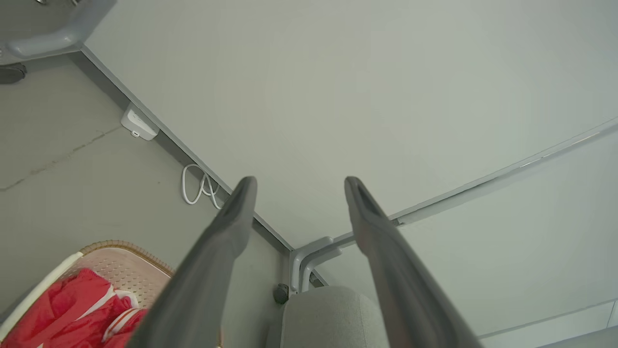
Assess if the surface at x=57, y=244 is at a larger distance from the camera than the surface at x=514, y=62. Return a boolean.
Answer: false
How far off is the surface at x=197, y=13 from whoever took this picture (centimeters)? Digits only.
Answer: 51.9
Depth to the surface at x=99, y=225, please. (Unit: centimeters) Digits only.
Answer: 48.2
